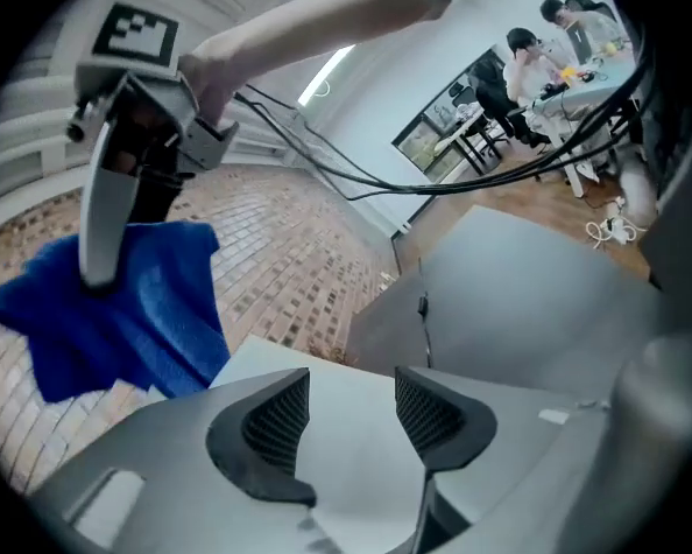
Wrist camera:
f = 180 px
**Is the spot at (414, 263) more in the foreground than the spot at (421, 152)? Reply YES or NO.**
YES

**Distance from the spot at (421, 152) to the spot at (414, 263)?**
221.5 cm

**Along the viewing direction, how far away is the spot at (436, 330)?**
43.1 cm

